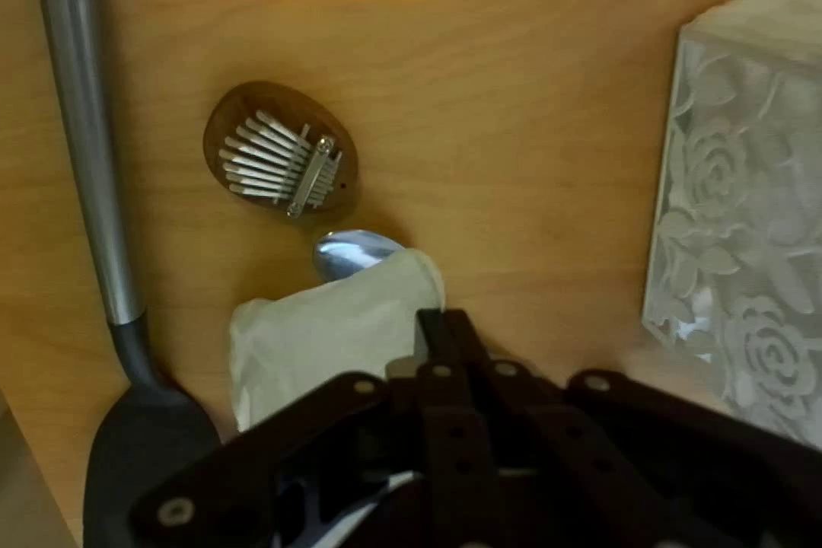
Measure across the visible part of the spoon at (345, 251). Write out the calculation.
Actual span ≈ 3.4 cm
Endpoints: (317, 265), (381, 235)
Apparent span = sqrt((381 - 317)^2 + (265 - 235)^2) = 71 px
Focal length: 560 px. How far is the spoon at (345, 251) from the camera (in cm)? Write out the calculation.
Depth = focal length * actual span / apparent span = 560 * 3.4 / 71 = 26.8 cm
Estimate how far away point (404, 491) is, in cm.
9.3
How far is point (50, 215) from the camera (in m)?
0.28
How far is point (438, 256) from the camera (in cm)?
29.5
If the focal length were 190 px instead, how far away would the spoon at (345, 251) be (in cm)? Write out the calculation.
Depth = focal length * actual span / apparent span = 190 * 3.4 / 71 = 9.1 cm
